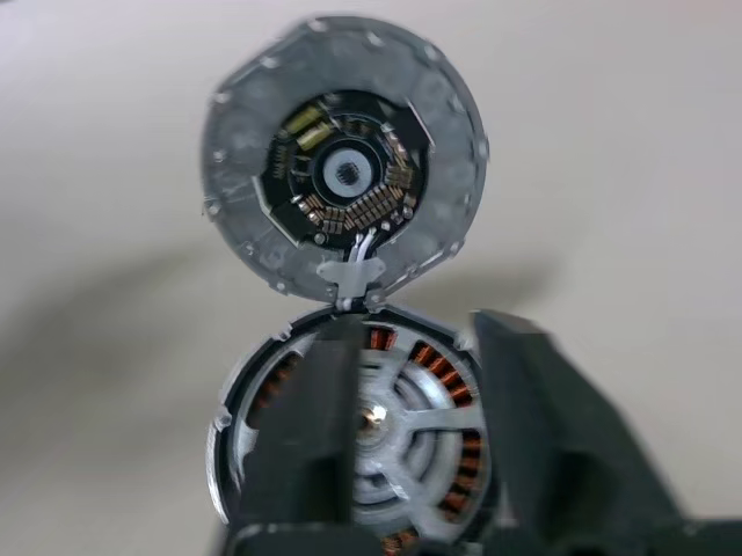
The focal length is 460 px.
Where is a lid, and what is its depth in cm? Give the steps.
Pixel: (346, 150)
Endpoints: (232, 248), (459, 77)
Span in pixels = √((459 - 232)² + (248 - 77)²) = 284 px
Actual span ≈ 7.5 cm
Distance from the camera = focal length · actual span / span in pixels = 460 · 7.5 / 284 = 12.1 cm
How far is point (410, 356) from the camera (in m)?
0.12
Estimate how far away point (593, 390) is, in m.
0.08
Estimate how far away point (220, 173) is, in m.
0.12
